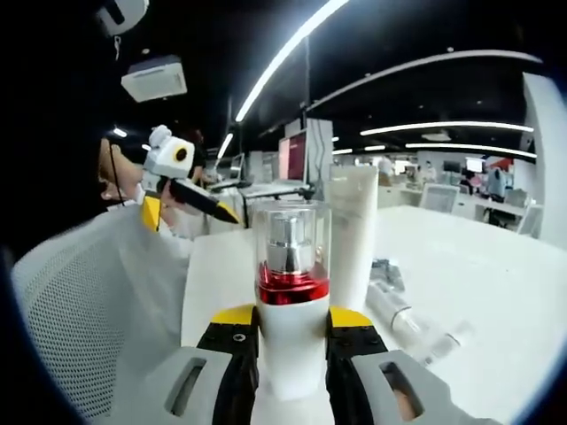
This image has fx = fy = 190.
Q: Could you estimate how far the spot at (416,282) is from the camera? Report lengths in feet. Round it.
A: 1
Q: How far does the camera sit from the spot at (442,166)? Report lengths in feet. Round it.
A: 13
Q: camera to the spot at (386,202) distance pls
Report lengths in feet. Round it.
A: 8
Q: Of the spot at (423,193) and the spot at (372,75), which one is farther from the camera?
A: spot at (372,75)
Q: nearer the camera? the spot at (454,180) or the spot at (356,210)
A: spot at (356,210)
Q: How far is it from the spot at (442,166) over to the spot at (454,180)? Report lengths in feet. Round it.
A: 2
